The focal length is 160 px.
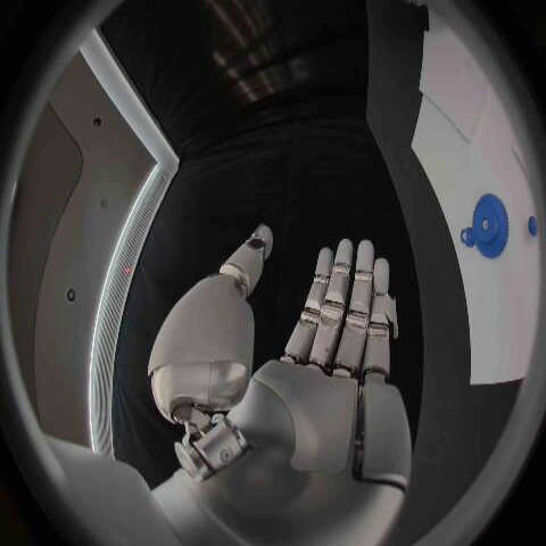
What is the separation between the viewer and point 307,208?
0.694m

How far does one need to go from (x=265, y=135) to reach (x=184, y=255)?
34.90 inches

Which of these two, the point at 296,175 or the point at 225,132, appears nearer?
the point at 296,175

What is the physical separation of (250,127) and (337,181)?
33.73 inches

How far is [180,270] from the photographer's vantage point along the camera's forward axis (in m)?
0.812

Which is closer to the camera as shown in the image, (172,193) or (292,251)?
(292,251)

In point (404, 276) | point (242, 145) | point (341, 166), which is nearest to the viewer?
point (404, 276)

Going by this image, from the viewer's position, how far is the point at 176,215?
3.290ft

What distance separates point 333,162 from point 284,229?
43.8cm

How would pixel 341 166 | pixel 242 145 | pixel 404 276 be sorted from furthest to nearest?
1. pixel 242 145
2. pixel 341 166
3. pixel 404 276

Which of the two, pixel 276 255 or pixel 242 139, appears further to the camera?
pixel 242 139

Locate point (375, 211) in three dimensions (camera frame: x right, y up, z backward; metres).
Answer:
(0.455, 0.228, -0.598)

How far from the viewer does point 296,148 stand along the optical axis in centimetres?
85.4

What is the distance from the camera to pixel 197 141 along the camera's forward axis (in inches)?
49.02

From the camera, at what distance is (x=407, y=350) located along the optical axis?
0.380 meters

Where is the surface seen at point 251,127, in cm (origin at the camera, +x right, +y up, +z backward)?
(-19.3, 95.9, -105.8)

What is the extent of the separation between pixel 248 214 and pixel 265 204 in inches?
3.87

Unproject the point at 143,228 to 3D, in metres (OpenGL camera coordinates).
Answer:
(-1.171, 0.326, -1.069)

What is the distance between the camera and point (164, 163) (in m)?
1.201

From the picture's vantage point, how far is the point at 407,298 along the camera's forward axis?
0.456m

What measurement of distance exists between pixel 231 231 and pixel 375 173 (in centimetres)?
80.6

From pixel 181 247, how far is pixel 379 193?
1135mm

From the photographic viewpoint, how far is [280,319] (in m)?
0.575
